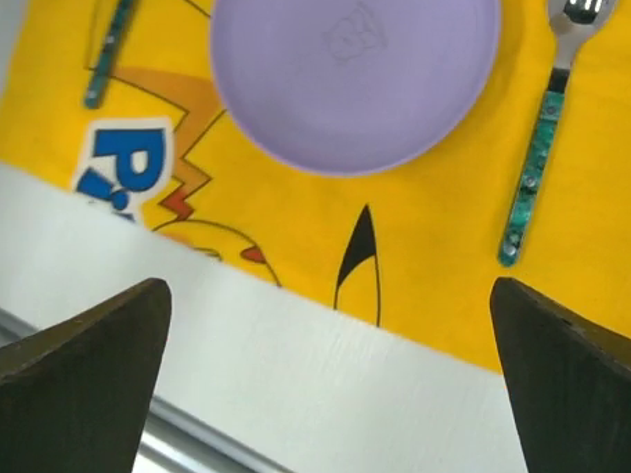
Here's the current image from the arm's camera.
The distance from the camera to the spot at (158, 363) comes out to 15 centimetres.
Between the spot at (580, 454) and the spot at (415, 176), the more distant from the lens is the spot at (415, 176).
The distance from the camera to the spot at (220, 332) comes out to 42 centimetres.
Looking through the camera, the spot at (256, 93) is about 39 centimetres away.
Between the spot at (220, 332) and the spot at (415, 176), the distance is 19 centimetres.
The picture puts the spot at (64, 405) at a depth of 10 centimetres.
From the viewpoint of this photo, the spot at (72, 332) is 10 centimetres away.
